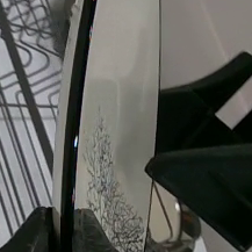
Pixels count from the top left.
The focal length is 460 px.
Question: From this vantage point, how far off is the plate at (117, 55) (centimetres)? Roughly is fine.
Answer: About 19 centimetres from the camera.

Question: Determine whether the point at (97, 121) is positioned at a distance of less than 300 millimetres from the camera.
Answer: yes

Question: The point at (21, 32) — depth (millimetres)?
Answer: The point at (21, 32) sits about 598 millimetres away.

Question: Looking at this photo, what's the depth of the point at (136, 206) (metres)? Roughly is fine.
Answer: Somewhere near 0.23 metres.

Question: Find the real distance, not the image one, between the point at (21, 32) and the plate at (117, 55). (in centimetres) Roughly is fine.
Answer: About 44 centimetres.

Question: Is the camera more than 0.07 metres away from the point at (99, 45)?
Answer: yes

